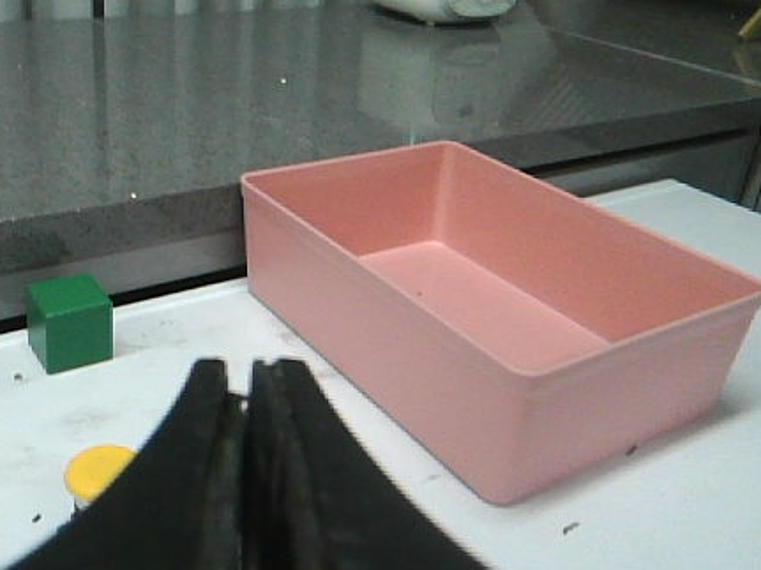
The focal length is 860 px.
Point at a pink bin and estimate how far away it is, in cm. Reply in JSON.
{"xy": [537, 334], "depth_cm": 70.1}
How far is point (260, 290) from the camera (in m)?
0.708
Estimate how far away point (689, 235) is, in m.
0.908
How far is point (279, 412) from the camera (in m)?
0.105
